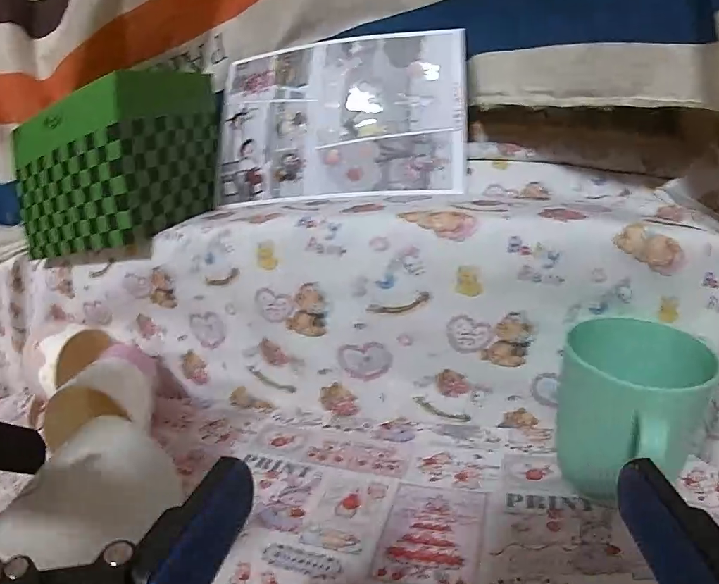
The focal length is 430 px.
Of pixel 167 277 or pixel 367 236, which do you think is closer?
pixel 367 236

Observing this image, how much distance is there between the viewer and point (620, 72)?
0.215 meters

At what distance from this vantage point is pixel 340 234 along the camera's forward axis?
0.866ft

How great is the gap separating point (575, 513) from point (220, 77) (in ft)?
1.557

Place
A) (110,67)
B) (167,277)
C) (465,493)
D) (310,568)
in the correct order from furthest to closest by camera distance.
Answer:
(110,67)
(167,277)
(465,493)
(310,568)

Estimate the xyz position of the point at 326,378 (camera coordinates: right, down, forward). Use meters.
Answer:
(-0.024, 0.061, 0.304)

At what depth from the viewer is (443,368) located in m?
0.274

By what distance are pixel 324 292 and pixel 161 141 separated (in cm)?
19.0

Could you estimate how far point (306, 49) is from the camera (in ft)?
1.192

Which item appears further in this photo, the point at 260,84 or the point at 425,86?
the point at 260,84

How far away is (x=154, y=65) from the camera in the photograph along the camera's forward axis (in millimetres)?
377

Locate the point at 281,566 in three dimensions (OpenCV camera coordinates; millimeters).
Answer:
(-46, 136, 186)

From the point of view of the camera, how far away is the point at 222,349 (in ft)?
1.075

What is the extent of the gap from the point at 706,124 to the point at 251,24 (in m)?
0.440

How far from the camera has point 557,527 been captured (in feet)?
0.613

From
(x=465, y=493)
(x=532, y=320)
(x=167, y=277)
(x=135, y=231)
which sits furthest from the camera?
(x=167, y=277)

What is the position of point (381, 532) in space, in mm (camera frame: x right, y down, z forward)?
(8, 127, 204)

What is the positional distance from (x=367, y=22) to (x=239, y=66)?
132mm

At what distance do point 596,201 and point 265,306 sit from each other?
0.255 meters

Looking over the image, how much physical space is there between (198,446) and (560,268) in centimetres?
27.5

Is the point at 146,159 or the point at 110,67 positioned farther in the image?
the point at 110,67

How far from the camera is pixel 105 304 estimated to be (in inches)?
13.53

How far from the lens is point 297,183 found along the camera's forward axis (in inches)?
14.30
